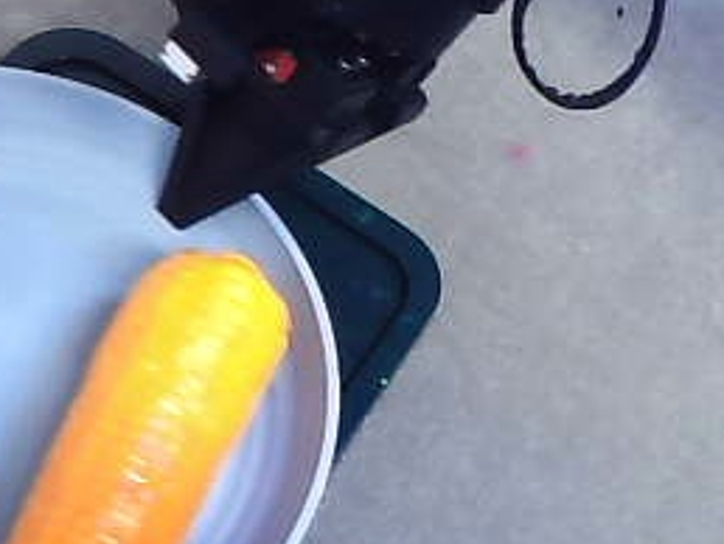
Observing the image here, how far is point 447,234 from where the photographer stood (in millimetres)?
474

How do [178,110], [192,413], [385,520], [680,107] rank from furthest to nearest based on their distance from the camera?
1. [680,107]
2. [178,110]
3. [385,520]
4. [192,413]

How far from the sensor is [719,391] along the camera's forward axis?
46.2 cm

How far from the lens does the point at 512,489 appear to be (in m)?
0.429

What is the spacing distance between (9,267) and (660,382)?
0.225m

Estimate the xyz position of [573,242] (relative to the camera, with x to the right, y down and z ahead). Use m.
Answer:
(0.080, -0.012, 0.483)

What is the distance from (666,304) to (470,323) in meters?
0.080

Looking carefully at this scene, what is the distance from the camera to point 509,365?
0.452 metres

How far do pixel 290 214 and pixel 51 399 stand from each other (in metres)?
0.105

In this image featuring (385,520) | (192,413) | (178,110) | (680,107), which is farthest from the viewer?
(680,107)

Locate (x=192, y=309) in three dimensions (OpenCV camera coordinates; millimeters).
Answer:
(-49, 12, 385)

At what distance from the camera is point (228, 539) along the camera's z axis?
0.386 meters

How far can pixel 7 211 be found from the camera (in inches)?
17.23

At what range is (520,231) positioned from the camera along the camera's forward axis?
0.481 metres

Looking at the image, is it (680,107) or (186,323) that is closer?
(186,323)

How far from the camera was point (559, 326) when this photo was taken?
1.522 feet

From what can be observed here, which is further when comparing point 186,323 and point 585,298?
point 585,298

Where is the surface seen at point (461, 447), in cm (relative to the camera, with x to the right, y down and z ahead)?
(3.3, 6.0, 43.3)

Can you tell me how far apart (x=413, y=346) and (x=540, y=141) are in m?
0.108

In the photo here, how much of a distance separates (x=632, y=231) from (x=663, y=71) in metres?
0.083

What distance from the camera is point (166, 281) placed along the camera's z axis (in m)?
0.394

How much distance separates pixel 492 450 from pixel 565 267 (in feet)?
0.270
